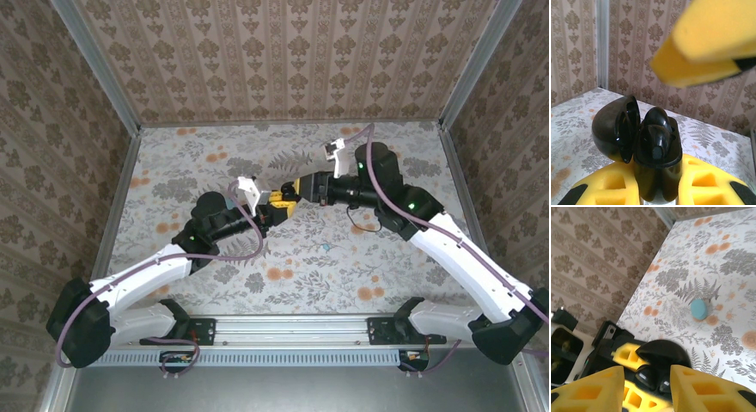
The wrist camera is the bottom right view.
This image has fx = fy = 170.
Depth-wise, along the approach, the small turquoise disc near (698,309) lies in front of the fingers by 34 centimetres.
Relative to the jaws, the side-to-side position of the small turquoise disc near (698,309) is 15 centimetres to the right.
